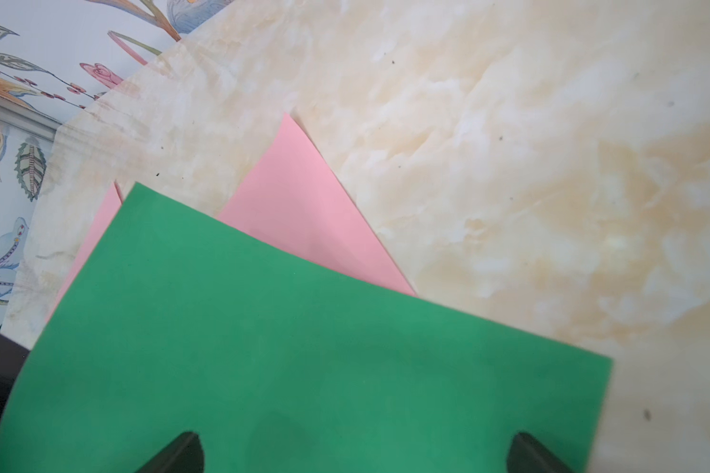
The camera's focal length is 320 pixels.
Gripper direction (vertical, image) to get away from the pink paper at x=291, y=205: down.
In image terms, to be aligned with the gripper, the pink paper at x=291, y=205 must travel to the right.
Considering only the image's vertical axis, the way the green paper at x=357, y=397 lies from the pink paper at x=291, y=205 is down.
